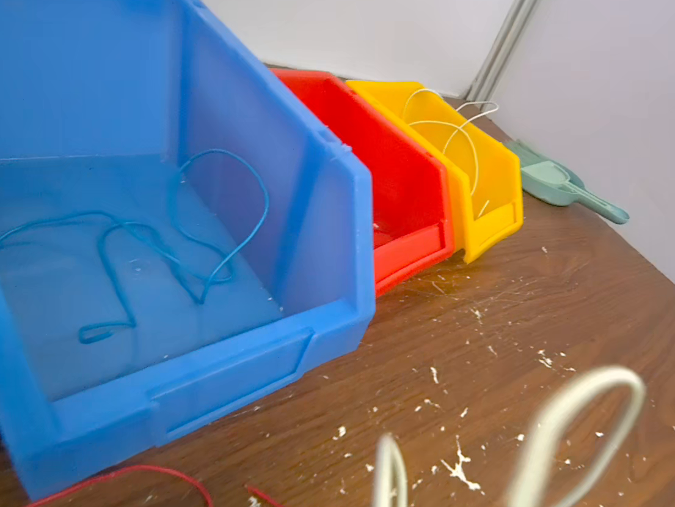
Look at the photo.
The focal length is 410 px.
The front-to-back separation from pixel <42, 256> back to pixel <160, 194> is 0.065 m.
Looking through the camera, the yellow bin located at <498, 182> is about 0.422 m away.
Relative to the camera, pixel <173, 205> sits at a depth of 0.318 m.
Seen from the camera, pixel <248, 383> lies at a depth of 0.196 m.
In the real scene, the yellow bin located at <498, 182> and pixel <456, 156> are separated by 0.057 m, point to point.
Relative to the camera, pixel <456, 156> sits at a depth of 0.452 m.
